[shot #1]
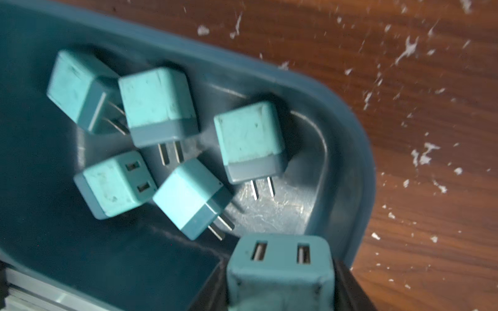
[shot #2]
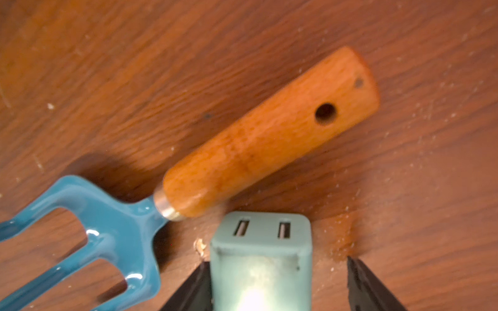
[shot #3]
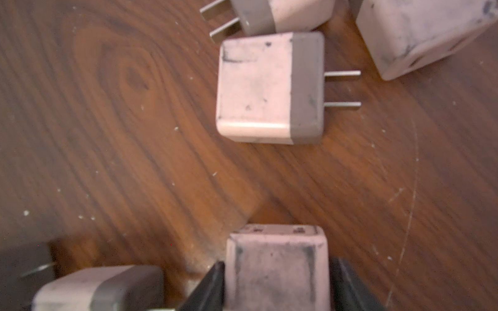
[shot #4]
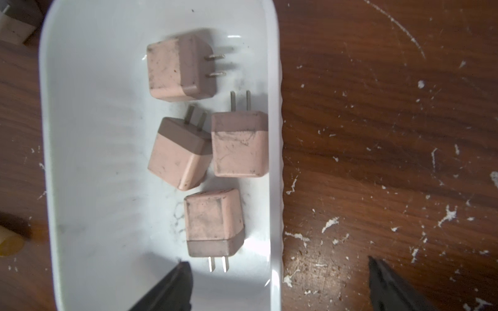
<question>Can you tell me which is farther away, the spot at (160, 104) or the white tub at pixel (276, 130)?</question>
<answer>The spot at (160, 104).</answer>
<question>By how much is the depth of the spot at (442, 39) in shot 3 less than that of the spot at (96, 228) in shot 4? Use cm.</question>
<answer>10.7 cm.</answer>
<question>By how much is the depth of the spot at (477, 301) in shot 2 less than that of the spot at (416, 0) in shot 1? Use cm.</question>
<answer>2.6 cm.</answer>
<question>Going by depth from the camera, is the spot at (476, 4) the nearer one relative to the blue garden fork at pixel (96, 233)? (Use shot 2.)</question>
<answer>Yep.</answer>
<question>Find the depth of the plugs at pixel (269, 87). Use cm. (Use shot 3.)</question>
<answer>8.5 cm.</answer>
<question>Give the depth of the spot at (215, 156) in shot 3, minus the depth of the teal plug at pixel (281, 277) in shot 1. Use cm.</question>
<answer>4.3 cm.</answer>
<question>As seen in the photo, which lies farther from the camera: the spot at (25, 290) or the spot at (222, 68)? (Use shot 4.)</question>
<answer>The spot at (25, 290).</answer>
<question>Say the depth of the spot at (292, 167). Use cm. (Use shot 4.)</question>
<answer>17.1 cm.</answer>
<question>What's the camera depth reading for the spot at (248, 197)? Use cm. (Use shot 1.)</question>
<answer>17.9 cm.</answer>
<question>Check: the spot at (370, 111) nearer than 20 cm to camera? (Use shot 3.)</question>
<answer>Yep.</answer>
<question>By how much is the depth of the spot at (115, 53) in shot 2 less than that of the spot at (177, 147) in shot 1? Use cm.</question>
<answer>8.0 cm.</answer>
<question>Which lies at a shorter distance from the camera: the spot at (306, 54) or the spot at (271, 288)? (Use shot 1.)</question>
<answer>The spot at (271, 288).</answer>
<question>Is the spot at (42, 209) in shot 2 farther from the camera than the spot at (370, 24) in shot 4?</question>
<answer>Nope.</answer>
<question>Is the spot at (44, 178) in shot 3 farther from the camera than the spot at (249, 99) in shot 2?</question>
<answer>Yep.</answer>
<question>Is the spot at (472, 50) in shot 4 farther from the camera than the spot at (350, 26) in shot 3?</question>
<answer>Yep.</answer>
